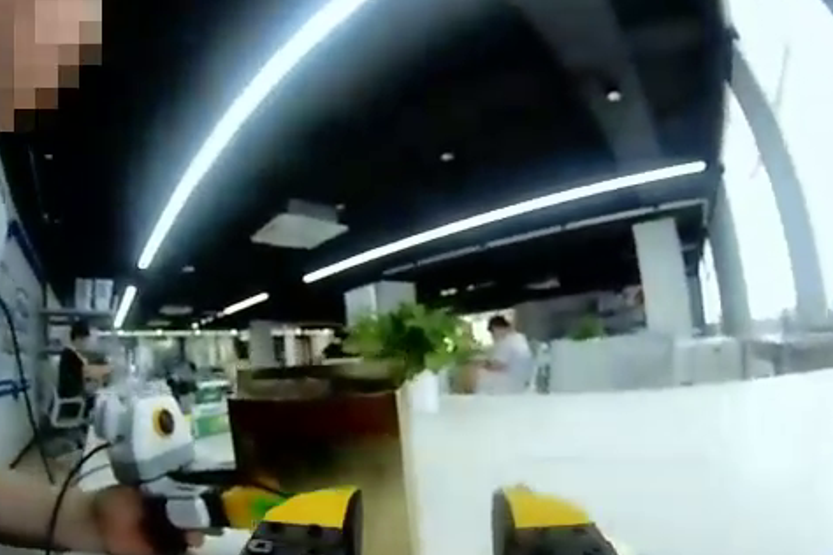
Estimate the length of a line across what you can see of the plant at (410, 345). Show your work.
Real size ≈ 19.2 cm
Opposite edges: (398, 308), (420, 373)
Size in pixels = √((420 − 398)² + (373 − 308)²) = 69 px
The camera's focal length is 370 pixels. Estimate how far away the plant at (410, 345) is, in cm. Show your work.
Distance = focal length × real size / size in pixels = 370 × 19.2 / 69 = 103.0 cm
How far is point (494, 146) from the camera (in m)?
3.268
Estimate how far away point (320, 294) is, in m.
5.500
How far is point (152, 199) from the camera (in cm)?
306.3
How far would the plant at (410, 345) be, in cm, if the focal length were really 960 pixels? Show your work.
Distance = focal length × real size / size in pixels = 960 × 19.2 / 69 = 267.1 cm
